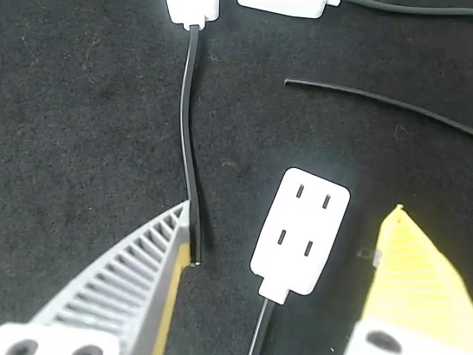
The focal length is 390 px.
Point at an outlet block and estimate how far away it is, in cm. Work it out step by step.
Location: (301, 234)
Edges: (271, 300), (320, 177)
Size in the image = √((320 - 271)² + (300 - 177)²) = 132 px
Real size ≈ 5.5 cm
Distance from the camera = focal length · real size / size in the image = 390 · 5.5 / 132 = 16.2 cm
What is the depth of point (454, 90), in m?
0.198
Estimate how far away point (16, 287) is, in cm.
18.6
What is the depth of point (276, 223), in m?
0.165
